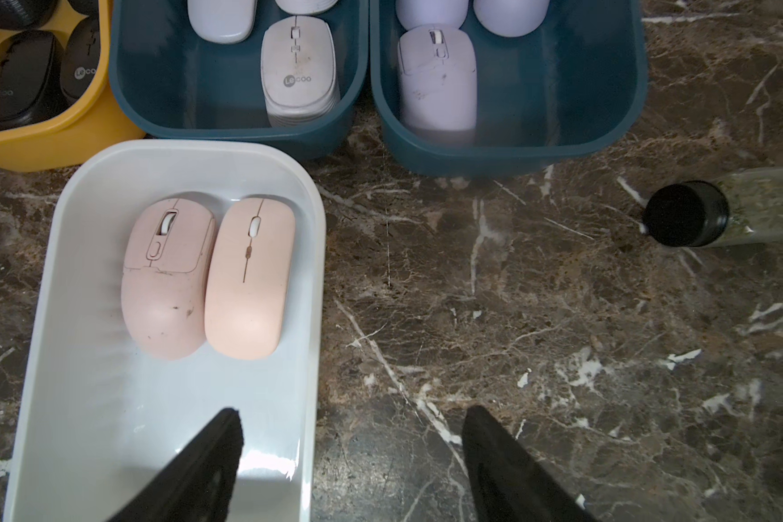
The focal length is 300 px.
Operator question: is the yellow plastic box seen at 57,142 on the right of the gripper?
no

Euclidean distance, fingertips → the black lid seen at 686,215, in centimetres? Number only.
26.0

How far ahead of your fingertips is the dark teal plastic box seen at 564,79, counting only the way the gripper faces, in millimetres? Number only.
207

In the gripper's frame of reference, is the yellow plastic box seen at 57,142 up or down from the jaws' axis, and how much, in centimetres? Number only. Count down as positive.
-5.8

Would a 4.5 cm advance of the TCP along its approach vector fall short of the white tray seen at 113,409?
yes

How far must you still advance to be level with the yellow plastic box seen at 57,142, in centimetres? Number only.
14.9

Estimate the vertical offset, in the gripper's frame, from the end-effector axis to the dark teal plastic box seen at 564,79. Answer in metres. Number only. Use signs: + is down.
-0.095

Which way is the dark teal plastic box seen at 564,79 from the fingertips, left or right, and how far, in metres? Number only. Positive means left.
-0.165

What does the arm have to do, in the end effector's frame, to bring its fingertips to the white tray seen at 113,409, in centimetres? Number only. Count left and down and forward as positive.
(17.2, 10.2, 8.2)

